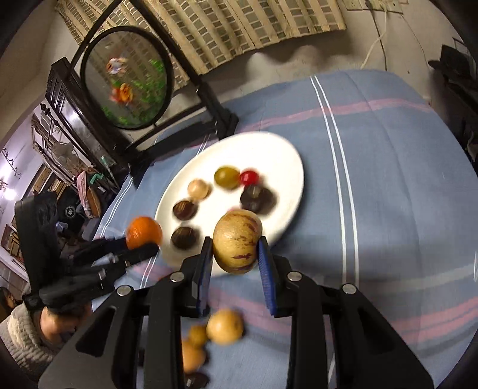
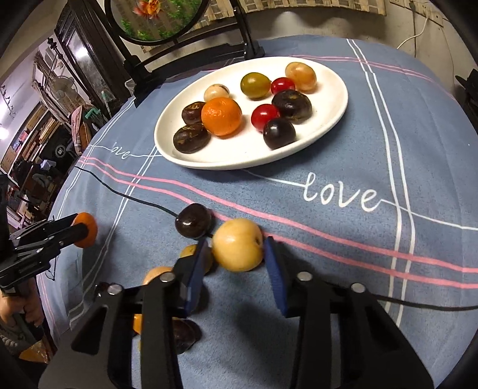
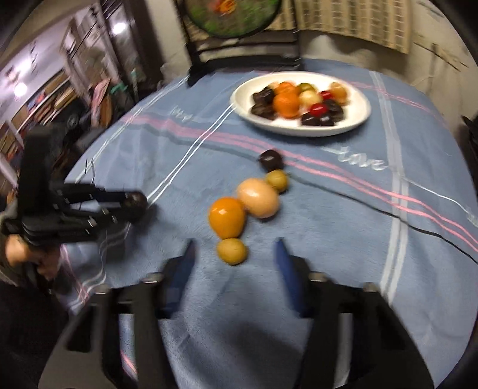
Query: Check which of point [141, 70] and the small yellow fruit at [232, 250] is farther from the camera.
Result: Point [141, 70].
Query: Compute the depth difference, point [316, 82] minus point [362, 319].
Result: Roughly 0.281 metres.
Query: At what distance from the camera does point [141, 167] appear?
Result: Roughly 0.288 metres.
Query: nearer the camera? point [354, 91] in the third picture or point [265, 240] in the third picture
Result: Point [265, 240] in the third picture.
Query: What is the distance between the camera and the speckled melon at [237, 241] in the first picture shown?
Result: Roughly 0.108 metres.
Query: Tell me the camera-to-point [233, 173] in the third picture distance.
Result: Roughly 0.244 metres.
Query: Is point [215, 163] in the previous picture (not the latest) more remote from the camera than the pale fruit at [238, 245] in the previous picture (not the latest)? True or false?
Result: True.
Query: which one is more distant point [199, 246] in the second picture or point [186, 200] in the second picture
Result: Point [186, 200] in the second picture.
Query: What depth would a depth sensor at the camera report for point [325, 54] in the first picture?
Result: Roughly 0.625 metres.
